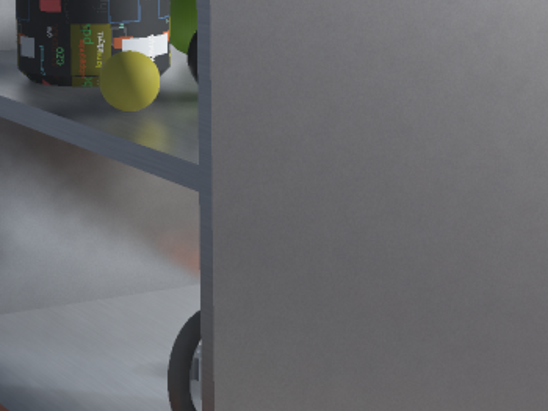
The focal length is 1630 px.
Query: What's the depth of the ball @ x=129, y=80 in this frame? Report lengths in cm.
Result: 71.7
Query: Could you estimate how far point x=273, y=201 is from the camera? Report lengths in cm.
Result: 61.5
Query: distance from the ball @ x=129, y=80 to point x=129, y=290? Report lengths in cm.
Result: 33.1
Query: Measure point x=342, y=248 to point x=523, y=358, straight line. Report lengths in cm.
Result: 11.0
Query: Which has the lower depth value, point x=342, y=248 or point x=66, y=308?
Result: point x=342, y=248
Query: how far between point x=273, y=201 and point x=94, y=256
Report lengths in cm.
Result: 41.3
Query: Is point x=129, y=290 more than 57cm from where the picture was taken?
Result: yes
